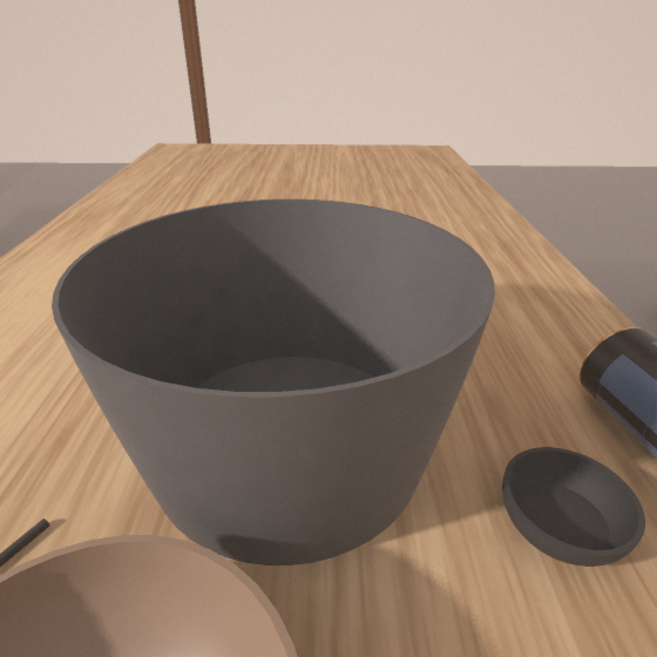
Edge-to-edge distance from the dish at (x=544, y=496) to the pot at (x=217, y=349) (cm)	3.6
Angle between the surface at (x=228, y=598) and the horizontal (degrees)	67
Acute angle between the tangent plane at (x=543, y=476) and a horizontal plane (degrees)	54
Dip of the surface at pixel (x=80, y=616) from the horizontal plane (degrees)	55
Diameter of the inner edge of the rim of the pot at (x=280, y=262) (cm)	19.0
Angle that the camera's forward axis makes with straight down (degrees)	58
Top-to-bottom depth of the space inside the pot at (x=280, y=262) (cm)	11.1
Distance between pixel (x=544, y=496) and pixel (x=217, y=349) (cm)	21.7
